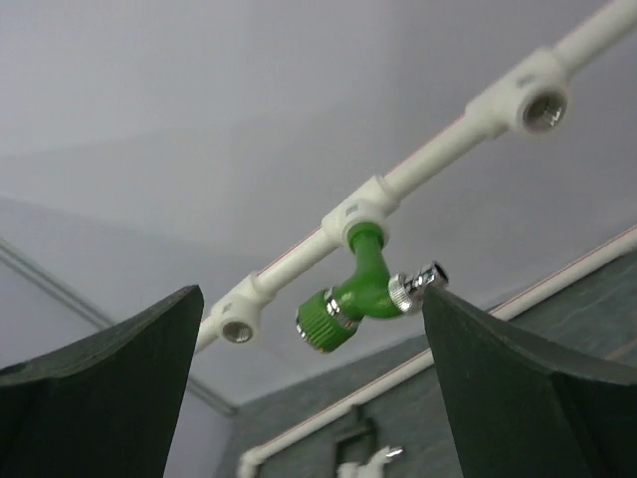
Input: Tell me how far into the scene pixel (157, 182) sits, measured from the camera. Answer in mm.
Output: 701 millimetres.
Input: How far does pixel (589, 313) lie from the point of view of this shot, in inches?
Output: 21.0 inches.
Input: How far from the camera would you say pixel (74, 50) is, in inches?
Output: 23.1 inches.
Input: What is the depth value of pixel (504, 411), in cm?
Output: 8.7 centimetres.
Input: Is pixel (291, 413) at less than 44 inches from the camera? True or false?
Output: True.
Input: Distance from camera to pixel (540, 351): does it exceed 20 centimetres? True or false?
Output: False.
